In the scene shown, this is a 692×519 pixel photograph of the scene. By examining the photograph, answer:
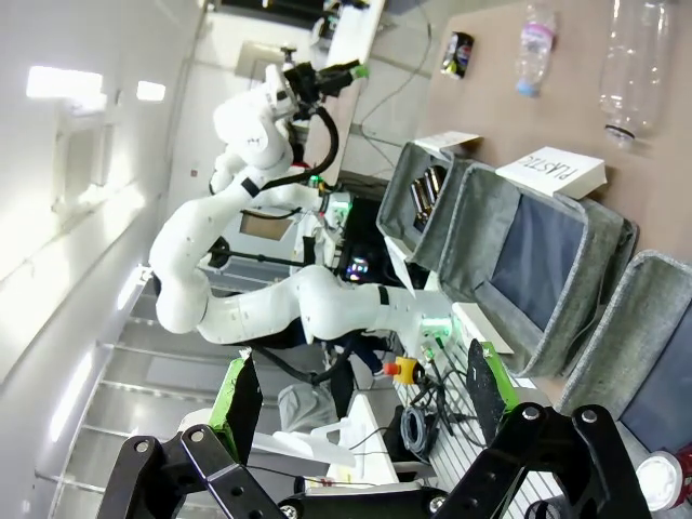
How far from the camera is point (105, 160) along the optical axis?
2806 mm

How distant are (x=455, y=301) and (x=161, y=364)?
3.514 metres

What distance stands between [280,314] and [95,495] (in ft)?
7.669

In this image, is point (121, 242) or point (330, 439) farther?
point (121, 242)

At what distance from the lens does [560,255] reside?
1.630 ft

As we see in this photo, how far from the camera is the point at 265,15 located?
15.081 feet

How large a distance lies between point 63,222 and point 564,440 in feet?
9.646

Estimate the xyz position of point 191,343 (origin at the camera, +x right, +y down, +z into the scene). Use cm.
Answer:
(-161.1, 80.1, 387.5)

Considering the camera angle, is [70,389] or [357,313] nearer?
[357,313]

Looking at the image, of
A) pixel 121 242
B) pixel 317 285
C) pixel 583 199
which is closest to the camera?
pixel 583 199

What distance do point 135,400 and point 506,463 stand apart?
11.542 ft

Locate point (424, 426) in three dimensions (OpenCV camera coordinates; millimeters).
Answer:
(204, 416, 958)

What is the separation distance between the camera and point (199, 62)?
469.2 centimetres

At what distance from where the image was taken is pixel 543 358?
412 mm

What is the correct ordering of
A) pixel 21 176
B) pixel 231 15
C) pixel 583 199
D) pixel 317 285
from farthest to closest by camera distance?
1. pixel 231 15
2. pixel 21 176
3. pixel 317 285
4. pixel 583 199

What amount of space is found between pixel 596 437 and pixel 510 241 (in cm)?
57.5

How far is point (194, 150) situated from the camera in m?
5.160

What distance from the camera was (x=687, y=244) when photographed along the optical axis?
30.8 centimetres

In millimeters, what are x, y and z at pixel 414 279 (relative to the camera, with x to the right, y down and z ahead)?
(153, 28, 870)

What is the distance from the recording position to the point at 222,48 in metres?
4.672

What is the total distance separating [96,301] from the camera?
306.2 centimetres

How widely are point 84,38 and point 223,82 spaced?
3.148 metres
